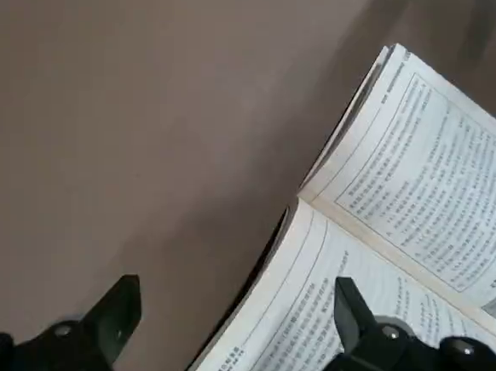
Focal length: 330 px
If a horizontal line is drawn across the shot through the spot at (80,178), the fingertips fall below it.
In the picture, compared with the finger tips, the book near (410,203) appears higher.
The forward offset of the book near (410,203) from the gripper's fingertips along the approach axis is 8 centimetres.
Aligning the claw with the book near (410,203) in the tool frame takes 11 centimetres right and 2 centimetres up.
